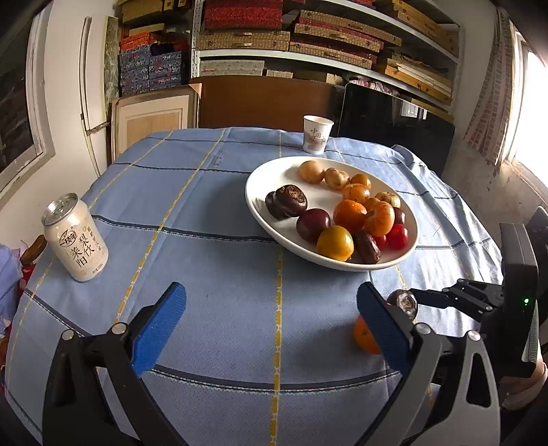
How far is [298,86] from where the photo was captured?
41.41 inches

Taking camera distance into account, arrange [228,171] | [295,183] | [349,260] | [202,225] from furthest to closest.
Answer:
1. [228,171]
2. [295,183]
3. [202,225]
4. [349,260]

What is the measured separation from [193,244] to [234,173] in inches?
7.12

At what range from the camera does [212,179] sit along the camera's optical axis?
1.150 ft

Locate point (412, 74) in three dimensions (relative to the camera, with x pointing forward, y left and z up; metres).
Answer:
(0.888, -0.946, 1.010)

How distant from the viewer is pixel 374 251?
0.206 metres

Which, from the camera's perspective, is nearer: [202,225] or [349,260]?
[349,260]

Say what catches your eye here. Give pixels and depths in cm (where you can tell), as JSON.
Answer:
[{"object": "paper cup", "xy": [317, 137], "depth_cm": 45.4}, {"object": "white drink can", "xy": [75, 236]}, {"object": "chestnut", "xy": [402, 302]}]

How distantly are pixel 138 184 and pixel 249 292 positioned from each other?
0.931ft

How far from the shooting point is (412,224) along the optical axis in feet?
0.848

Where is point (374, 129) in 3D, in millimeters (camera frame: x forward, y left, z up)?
(1112, -648, 605)

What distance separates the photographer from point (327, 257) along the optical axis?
0.200 m

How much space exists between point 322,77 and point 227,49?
2.004ft

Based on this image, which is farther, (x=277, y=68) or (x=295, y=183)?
(x=277, y=68)

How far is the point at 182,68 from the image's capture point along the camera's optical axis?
3.232ft

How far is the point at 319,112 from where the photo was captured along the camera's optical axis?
1143 millimetres

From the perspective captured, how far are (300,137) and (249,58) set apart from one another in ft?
3.013

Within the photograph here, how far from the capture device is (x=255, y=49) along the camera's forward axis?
0.907 meters
